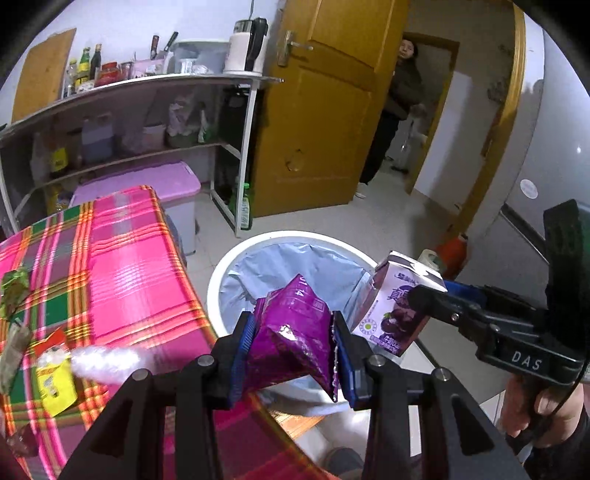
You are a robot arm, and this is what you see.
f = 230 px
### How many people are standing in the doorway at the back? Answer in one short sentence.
There is one person standing there.

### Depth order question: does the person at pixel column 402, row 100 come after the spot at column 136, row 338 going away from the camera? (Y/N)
Y.

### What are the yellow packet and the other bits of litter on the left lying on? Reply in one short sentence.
They are lying on a pink plaid cloth.

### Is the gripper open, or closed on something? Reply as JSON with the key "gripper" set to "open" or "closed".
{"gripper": "closed"}

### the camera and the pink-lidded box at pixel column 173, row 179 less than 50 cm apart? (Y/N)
N.

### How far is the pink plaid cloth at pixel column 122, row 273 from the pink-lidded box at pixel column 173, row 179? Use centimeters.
70.2

